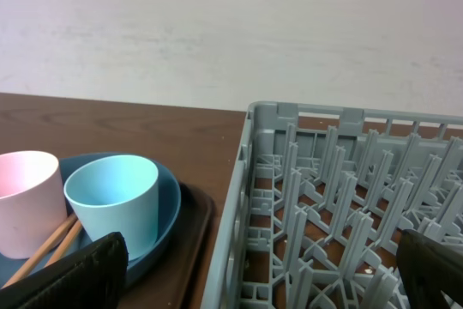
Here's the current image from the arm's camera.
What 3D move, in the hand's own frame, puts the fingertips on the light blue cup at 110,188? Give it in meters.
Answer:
Move 0.147m to the left, 0.076m down and 0.166m forward.
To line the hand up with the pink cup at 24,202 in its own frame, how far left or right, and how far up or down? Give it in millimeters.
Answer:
The sideways and vertical offset from the gripper's axis to the pink cup at 24,202 is 191mm to the left and 60mm down.
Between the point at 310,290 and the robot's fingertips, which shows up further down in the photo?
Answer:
The point at 310,290 is further down in the photo.
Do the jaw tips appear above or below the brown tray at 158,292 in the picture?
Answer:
In the picture, the jaw tips are above the brown tray at 158,292.
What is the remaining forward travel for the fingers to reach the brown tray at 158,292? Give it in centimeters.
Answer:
Roughly 10.0cm.
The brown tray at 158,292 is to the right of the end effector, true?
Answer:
no
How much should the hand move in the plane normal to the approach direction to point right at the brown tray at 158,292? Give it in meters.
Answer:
In the end effector's frame, pointing the fingers straight at the brown tray at 158,292 calls for a shift of 0.087m to the left and 0.143m down.
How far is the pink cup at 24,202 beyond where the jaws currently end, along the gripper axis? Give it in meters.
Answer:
Roughly 0.117m.
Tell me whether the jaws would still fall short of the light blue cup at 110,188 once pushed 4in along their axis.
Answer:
yes
